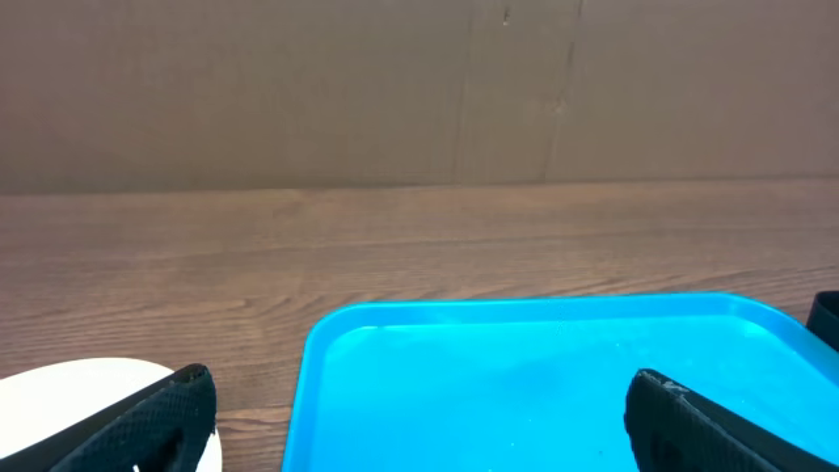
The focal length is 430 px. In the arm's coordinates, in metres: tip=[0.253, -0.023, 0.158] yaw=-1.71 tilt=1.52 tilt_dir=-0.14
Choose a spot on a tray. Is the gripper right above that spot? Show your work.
Tray: pixel (526, 367)
Going straight down, the gripper lands: below the image
Error right in the image: about 0.089 m
Error up in the image: about 0.166 m
Image right, in the arm's axes = (cos(yaw), sin(yaw)) = (cos(-1.71), sin(-1.71)) = (-0.139, -0.990)
Image up, in the arm's axes = (-sin(yaw), cos(yaw)) = (0.990, -0.139)
Move = error right * image right + error up * image up = 0.089 * (-0.139, -0.990) + 0.166 * (0.990, -0.139) = (0.152, -0.111) m
Target = tip + move = (0.253, -0.023) + (0.152, -0.111) = (0.405, -0.134) m
Distance to move = sqrt(0.152^2 + (-0.111)^2) = 0.188 m
Lined up (within 0.02 m)? 0.188 >= 0.02, so no
